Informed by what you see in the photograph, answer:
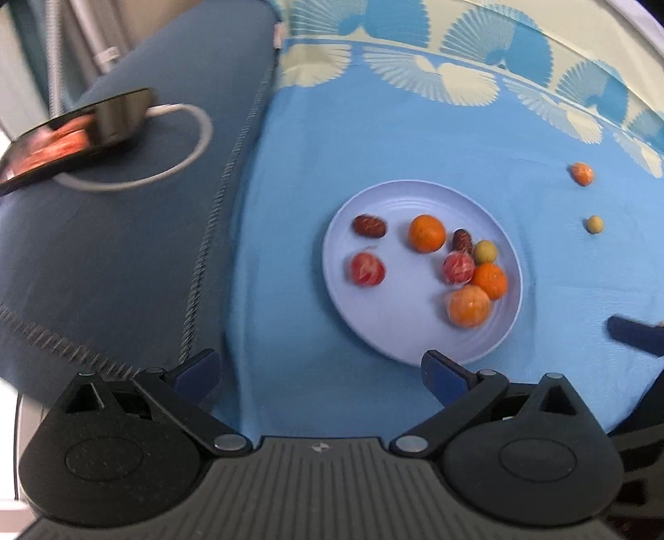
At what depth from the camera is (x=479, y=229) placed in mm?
300

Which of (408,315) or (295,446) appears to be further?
(408,315)

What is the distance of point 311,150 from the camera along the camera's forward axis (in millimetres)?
371

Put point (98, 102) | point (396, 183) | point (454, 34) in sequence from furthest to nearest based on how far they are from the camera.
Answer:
point (454, 34), point (396, 183), point (98, 102)

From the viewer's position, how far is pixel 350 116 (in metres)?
0.409

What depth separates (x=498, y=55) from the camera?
1.426 ft

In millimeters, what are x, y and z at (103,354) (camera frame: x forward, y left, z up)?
(141, 127, -44)

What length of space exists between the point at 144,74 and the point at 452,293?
1.203 ft

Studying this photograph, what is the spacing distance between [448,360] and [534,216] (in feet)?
1.062

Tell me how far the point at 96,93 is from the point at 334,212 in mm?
293

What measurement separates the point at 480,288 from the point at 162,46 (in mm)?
441

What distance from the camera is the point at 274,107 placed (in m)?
0.410

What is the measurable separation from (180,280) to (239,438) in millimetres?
180

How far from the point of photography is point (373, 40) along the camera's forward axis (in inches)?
17.95

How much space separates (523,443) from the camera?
0.052m

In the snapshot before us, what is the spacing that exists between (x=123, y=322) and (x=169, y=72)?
0.244 m

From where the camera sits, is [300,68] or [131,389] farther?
[300,68]

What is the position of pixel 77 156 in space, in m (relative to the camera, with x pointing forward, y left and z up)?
(0.148, 0.168, 0.083)

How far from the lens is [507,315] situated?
25.2cm

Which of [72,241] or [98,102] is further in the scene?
[98,102]

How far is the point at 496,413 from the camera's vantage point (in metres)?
0.081

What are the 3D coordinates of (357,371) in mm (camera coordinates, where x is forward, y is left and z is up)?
(250, -29, -78)

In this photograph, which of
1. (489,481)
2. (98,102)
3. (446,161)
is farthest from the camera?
(446,161)
